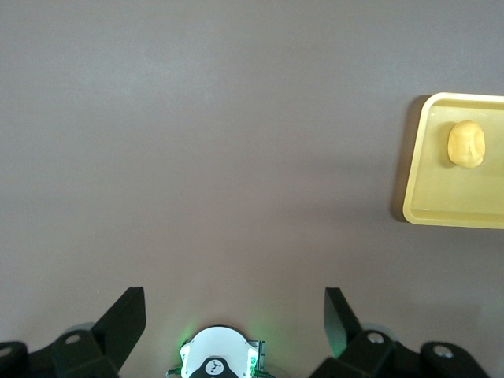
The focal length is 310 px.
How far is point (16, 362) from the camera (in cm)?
9.4
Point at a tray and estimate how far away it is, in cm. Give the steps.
Pixel: (446, 193)
Edge pixels: (453, 225), (460, 94)
Size in pixels = sqrt((460 - 453)^2 + (225 - 94)^2) = 131 px
Real size ≈ 26.0 cm
Depth = focal length * real size / size in pixels = 310 * 26.0 / 131 = 61.5 cm
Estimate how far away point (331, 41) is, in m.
0.562
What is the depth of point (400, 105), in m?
0.588
